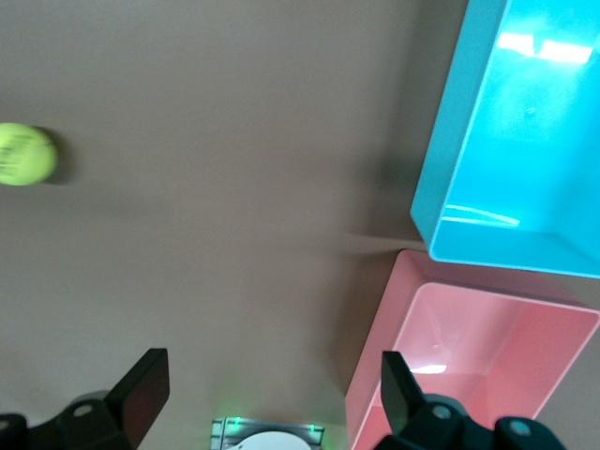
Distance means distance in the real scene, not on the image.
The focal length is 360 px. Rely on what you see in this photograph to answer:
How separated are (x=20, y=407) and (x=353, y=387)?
56.3 centimetres

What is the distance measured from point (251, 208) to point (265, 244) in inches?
2.16

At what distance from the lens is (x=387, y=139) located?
427 mm

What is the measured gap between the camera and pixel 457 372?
24.27 inches

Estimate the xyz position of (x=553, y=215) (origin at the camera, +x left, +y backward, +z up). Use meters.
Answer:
(-0.336, -0.481, 0.015)

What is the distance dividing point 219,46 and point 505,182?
381 mm

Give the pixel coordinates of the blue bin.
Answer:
(450, 141)

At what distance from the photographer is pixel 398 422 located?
11.9 cm

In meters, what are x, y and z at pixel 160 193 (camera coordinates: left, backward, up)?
(0.176, -0.449, 0.041)

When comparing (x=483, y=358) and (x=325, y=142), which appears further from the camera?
(x=483, y=358)

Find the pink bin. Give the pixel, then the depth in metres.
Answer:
[384,328], 0.494 metres

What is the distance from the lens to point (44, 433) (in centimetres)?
10.2

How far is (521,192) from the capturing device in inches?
18.46

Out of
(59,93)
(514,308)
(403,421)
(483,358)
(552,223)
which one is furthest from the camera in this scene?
(483,358)

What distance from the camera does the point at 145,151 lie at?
0.424 m

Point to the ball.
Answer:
(23, 155)

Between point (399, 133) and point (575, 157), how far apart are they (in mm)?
230

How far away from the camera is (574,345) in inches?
18.30

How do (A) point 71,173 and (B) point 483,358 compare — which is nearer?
(A) point 71,173

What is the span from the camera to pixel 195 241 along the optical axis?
481 mm
